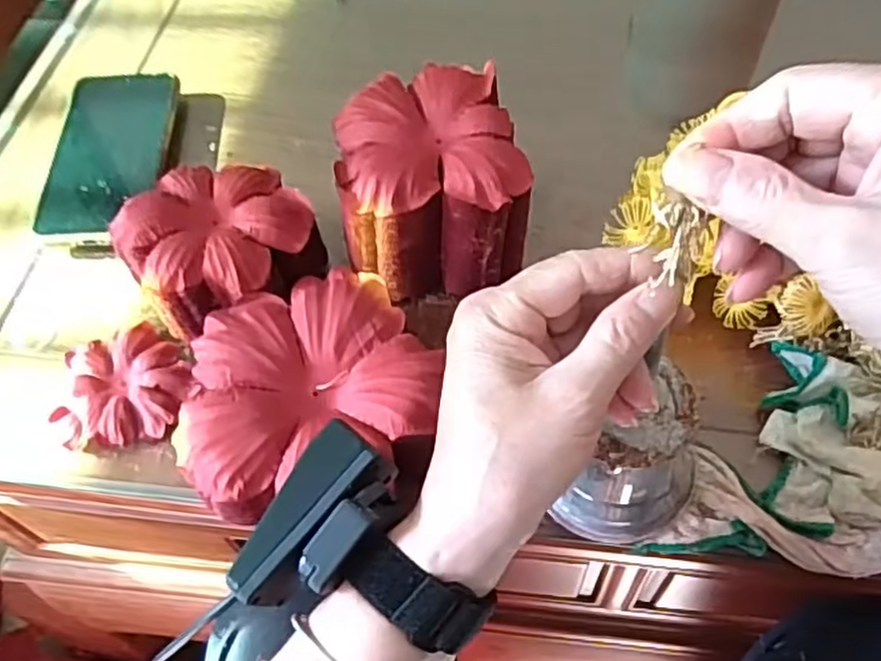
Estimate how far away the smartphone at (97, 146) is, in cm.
49.8
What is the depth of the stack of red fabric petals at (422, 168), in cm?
43.9
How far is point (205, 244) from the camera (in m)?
0.40
